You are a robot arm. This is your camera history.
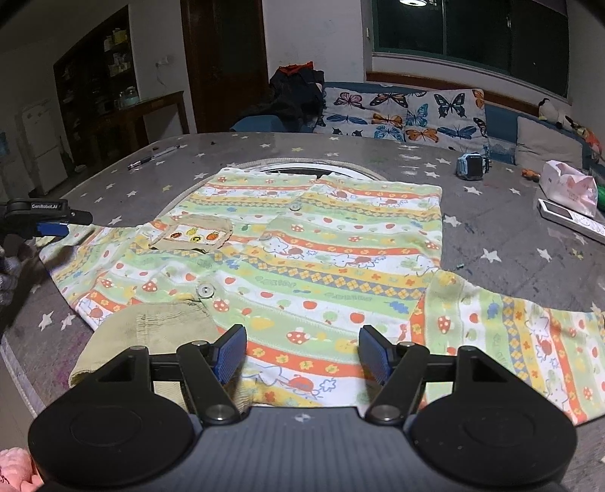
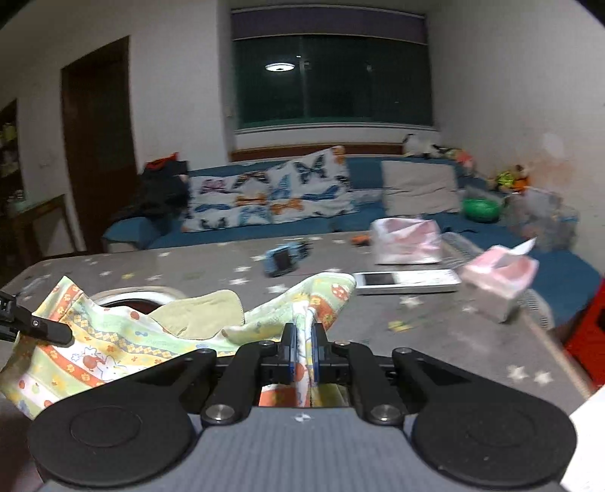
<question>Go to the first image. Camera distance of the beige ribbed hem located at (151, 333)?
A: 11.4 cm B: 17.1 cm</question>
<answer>B</answer>
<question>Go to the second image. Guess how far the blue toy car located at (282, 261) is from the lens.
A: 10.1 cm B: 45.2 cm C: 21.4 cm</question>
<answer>B</answer>
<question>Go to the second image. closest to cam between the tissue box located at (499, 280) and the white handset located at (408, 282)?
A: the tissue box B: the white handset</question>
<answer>A</answer>
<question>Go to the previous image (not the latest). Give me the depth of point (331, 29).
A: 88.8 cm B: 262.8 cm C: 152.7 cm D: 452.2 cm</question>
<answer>C</answer>
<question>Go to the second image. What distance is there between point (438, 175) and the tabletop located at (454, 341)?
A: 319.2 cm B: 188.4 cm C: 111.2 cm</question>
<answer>B</answer>
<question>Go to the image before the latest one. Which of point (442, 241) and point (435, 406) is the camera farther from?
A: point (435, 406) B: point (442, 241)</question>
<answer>B</answer>
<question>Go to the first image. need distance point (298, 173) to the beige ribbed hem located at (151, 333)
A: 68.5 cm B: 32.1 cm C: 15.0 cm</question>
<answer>B</answer>
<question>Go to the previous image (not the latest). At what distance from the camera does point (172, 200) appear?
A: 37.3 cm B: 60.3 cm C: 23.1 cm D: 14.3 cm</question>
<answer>A</answer>
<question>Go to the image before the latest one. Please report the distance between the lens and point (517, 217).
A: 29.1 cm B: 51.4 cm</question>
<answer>A</answer>
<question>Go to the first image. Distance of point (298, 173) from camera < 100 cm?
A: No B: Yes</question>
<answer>B</answer>
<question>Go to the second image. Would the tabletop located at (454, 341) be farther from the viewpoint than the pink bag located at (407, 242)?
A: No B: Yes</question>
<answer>A</answer>
